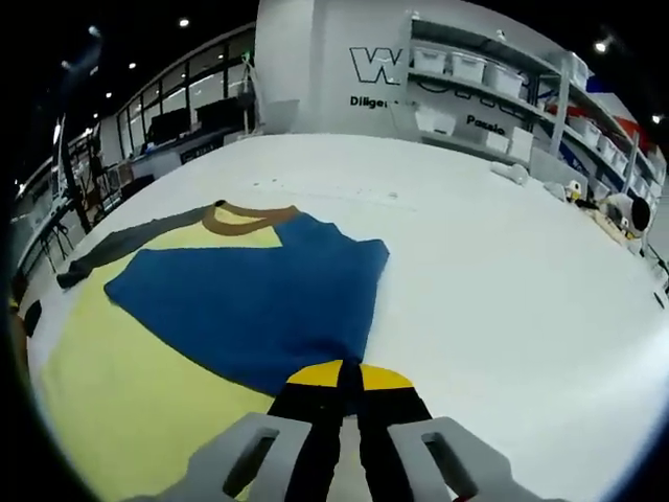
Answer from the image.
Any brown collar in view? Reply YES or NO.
YES
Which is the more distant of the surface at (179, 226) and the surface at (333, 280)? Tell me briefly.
Looks like the surface at (179, 226).
